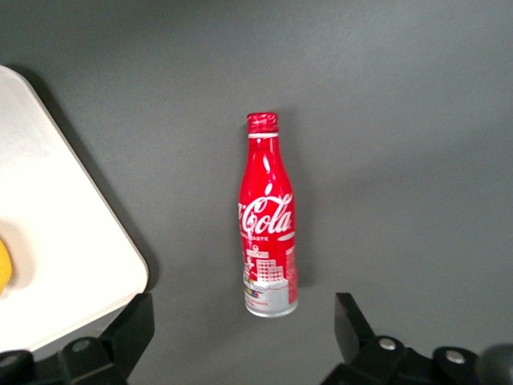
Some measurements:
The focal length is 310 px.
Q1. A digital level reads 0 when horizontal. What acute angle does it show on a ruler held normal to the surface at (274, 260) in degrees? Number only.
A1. 79

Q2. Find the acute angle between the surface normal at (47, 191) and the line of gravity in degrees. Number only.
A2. 0

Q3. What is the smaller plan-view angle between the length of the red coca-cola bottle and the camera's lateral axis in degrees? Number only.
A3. 87

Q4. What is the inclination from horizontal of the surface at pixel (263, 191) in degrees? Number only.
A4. 16

